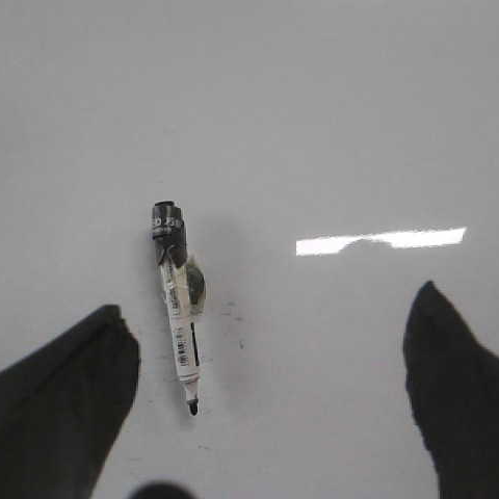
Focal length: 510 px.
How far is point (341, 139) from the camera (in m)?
0.365
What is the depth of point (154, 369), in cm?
34.9
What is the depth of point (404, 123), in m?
0.367
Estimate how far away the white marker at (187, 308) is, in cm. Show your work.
Physical size: about 11.4 cm
Edge pixels: (168, 200), (199, 374)
Size in pixels = sqrt((199 - 168)^2 + (374 - 200)^2) = 177 px
Depth = focal length * physical size / size in pixels = 510 * 11.4 / 177 = 32.8 cm
